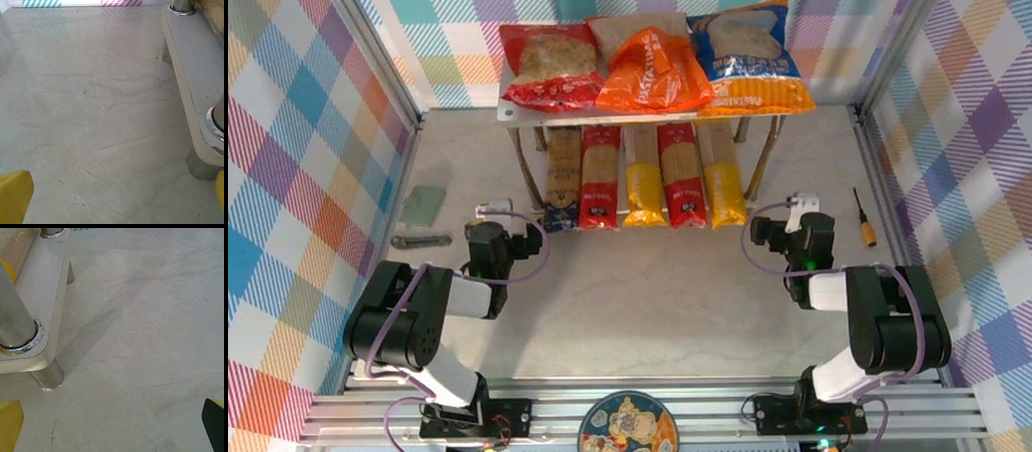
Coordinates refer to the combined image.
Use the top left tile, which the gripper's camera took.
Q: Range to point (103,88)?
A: The depth is 0.223 meters.
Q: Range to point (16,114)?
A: The depth is 0.206 meters.
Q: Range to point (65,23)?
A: The depth is 0.345 meters.
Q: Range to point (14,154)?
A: The depth is 0.174 meters.
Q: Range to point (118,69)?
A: The depth is 0.245 meters.
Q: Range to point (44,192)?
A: The depth is 0.149 meters.
